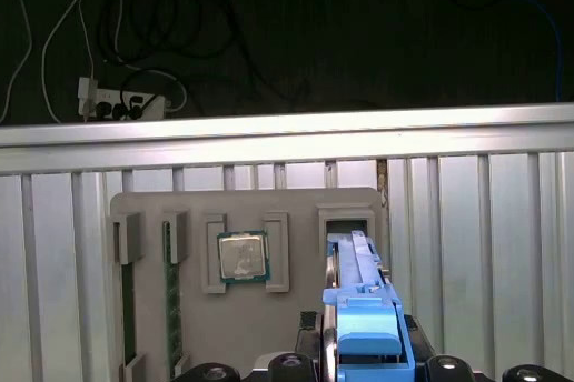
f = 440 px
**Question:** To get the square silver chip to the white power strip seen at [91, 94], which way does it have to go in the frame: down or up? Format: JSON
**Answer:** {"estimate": "up"}

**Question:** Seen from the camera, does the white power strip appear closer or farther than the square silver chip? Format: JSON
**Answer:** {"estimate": "farther"}

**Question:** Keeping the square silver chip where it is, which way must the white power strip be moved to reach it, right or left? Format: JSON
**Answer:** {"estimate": "right"}

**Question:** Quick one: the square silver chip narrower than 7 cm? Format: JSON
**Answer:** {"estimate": true}

